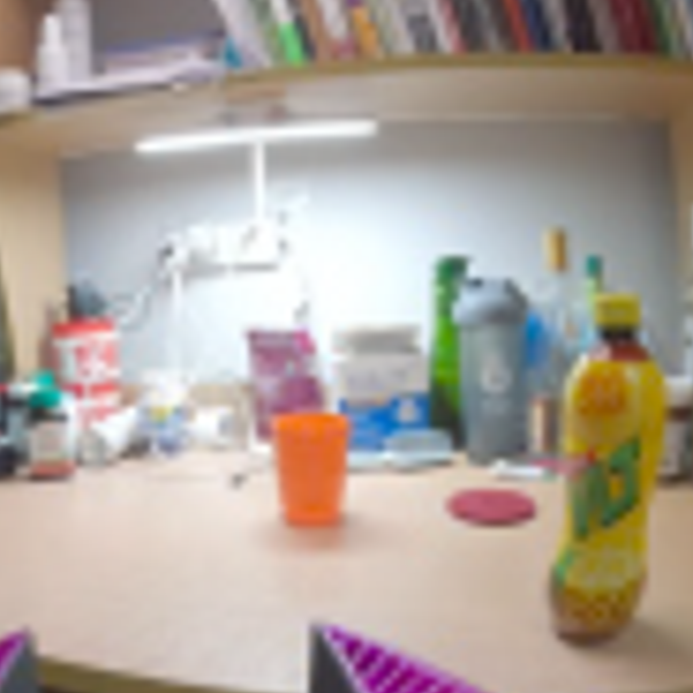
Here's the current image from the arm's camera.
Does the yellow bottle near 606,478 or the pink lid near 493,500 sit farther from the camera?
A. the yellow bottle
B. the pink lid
B
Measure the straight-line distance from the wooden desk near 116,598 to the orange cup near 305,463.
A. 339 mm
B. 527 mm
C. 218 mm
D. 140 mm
C
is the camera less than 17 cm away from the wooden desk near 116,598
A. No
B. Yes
A
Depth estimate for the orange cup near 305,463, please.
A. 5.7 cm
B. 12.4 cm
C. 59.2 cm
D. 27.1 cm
C
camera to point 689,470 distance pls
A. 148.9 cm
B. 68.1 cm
B
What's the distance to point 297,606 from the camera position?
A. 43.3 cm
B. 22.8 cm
A
